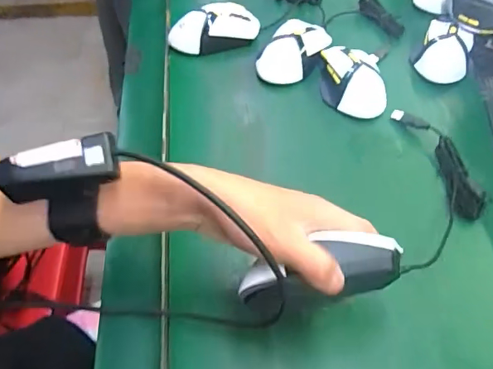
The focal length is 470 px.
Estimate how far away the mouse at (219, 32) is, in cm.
64.5
